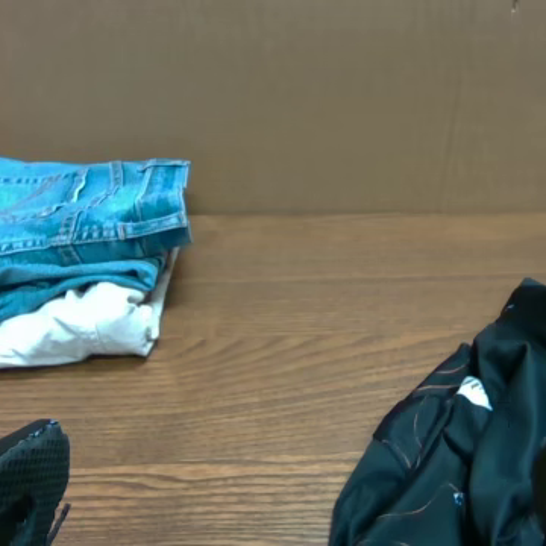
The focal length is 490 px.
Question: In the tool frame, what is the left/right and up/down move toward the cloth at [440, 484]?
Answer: 7.3 centimeters to the right, 14.5 centimeters down

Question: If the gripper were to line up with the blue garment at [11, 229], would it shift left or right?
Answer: Left

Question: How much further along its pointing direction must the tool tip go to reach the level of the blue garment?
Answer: ~29.4 centimeters

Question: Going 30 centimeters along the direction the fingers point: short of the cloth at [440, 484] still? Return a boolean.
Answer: False

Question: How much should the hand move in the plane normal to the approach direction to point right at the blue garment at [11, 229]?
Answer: 23.5 centimeters to the left, 6.7 centimeters down

